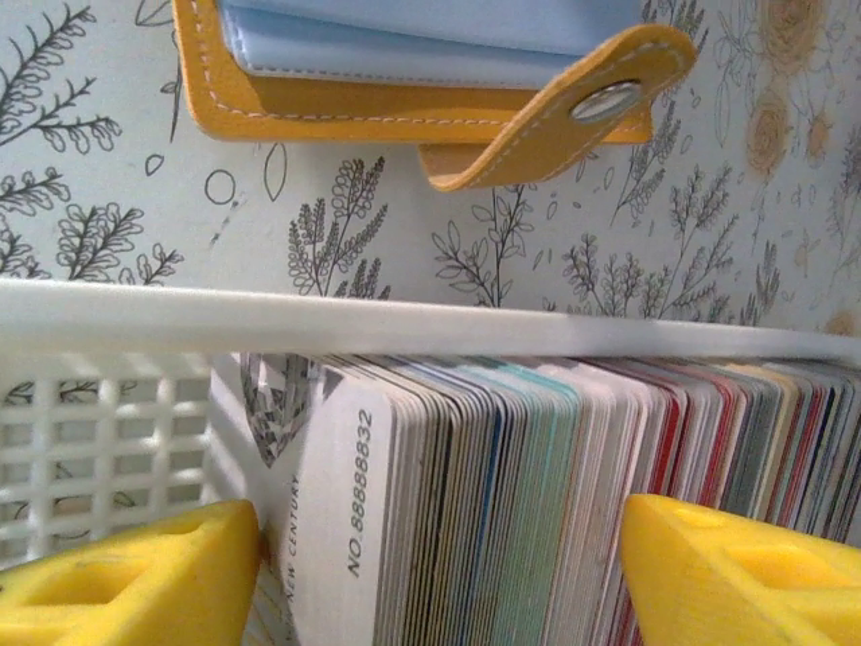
Q: Relative to the gripper's current aim, how far over and up or down is the white basket located at (x=405, y=325)?
A: Left: 6 mm / up: 37 mm
